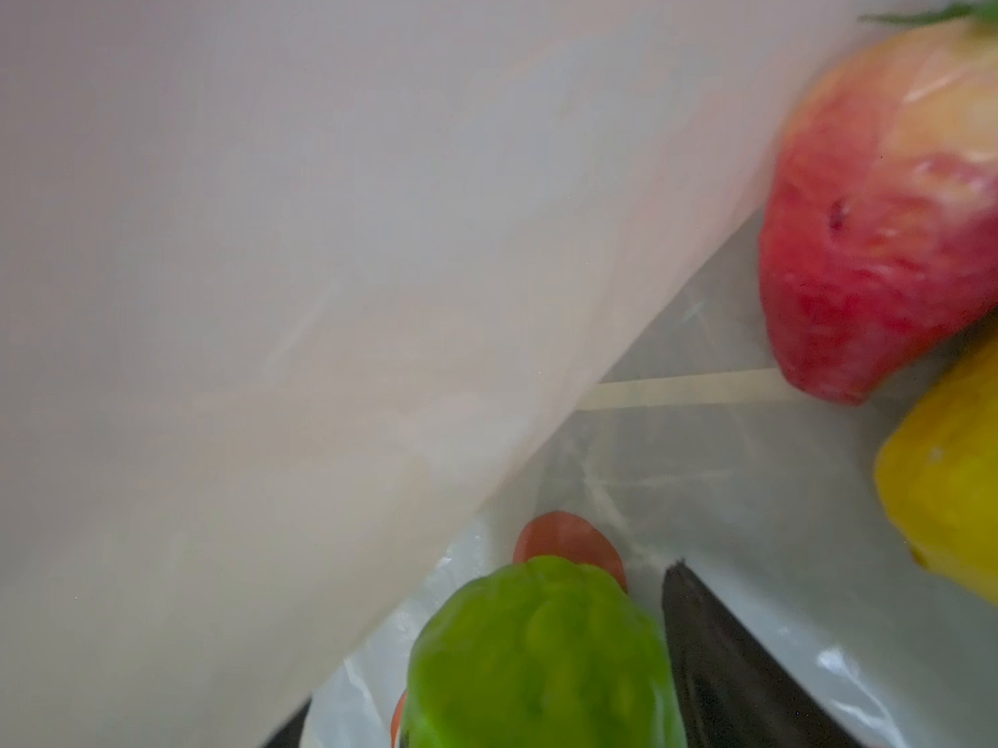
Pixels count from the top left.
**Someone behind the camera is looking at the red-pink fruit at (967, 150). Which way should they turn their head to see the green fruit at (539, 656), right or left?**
left

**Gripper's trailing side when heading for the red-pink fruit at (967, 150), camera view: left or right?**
left

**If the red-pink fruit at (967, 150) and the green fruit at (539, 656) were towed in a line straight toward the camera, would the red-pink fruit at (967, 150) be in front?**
yes

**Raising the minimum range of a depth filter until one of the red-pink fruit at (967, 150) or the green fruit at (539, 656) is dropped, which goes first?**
the red-pink fruit

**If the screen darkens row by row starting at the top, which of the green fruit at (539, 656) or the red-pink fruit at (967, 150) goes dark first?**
the red-pink fruit

